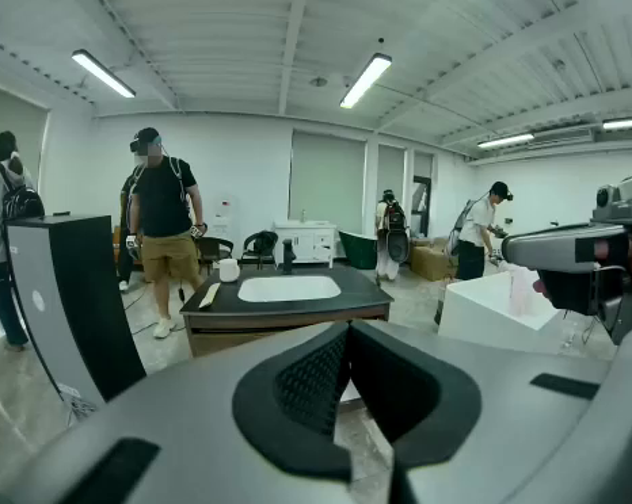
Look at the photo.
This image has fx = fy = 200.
Less than 1.9m from the camera: is that where the surface at <461, 197> is? True or false?
false
What depth would a depth sensor at the camera report for the surface at <429, 174>, in meters?
approx. 4.28m
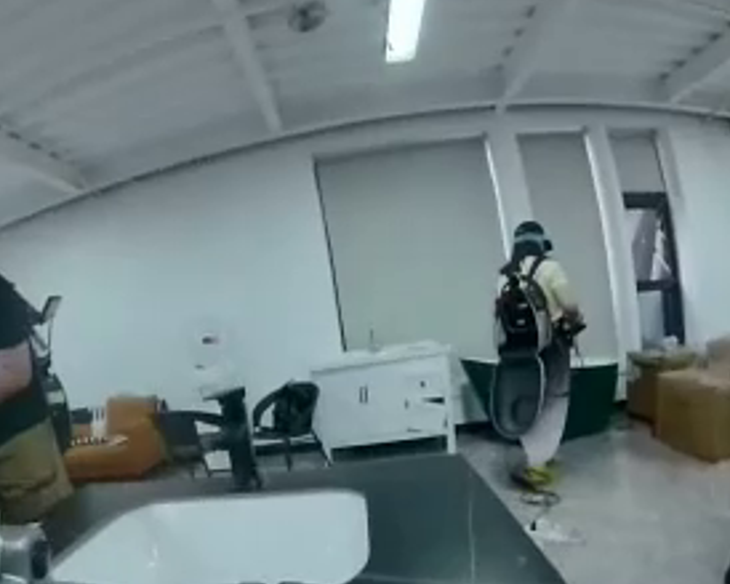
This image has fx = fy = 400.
Less than 1m from the camera: is that where the surface at <472, 318> is? True or false?
false
What depth would a depth sensor at the camera report for the surface at <587, 422>, in meters?
approx. 2.85m
